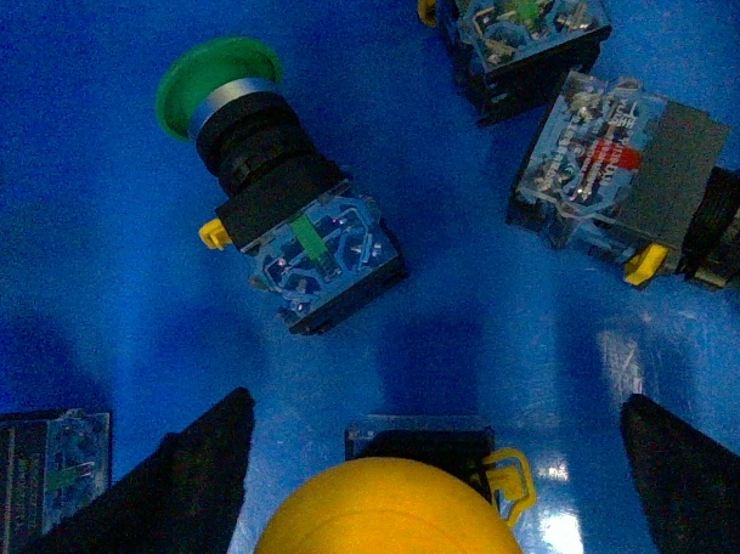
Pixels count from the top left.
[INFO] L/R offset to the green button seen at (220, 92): left: 5.0 cm
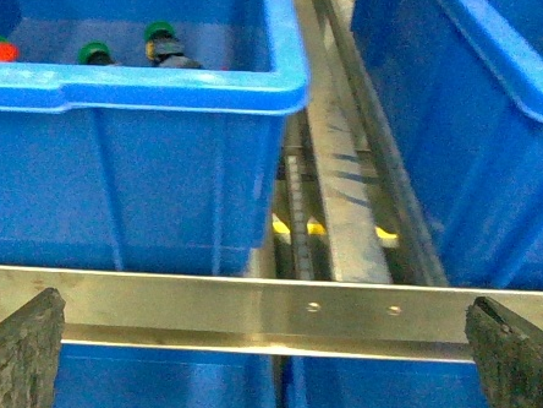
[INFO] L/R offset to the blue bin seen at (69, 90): left: 7.5 cm
